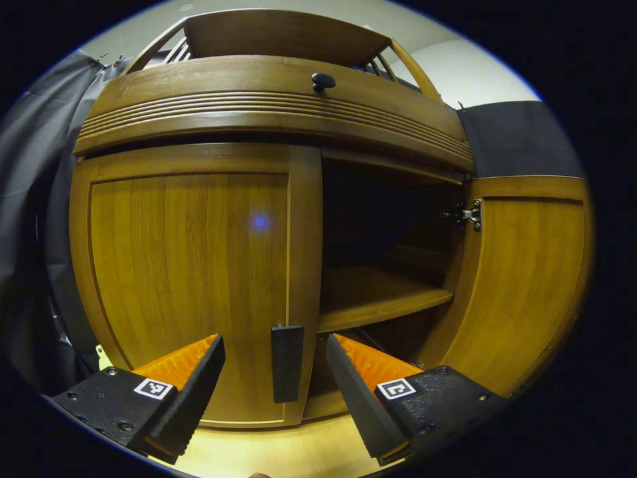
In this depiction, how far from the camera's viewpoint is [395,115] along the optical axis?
21.1 centimetres

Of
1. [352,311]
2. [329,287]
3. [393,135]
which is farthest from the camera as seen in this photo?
[329,287]

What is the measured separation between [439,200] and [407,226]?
10.9 cm

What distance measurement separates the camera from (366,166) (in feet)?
0.77

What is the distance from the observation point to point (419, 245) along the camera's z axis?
404 mm

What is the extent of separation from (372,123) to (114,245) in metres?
0.30

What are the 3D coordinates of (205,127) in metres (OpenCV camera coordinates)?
(-0.094, -0.115, 0.145)

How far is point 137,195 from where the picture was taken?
13.6 centimetres

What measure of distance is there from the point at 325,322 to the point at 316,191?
0.16 metres

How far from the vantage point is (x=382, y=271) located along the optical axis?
1.511ft

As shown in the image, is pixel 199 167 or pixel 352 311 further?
pixel 352 311

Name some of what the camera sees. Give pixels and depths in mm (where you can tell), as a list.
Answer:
- pale wood worktop (278, 451)
- flat black upright handle (287, 363): 188 mm
- wooden shelf (377, 295): 317 mm

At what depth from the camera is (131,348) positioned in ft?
0.46

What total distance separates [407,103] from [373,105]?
74mm

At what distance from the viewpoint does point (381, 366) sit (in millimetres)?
97

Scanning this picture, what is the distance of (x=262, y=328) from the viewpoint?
196 mm

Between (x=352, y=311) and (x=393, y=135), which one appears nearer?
(x=393, y=135)

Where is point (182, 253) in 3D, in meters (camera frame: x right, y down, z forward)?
(-0.120, 0.015, 0.160)
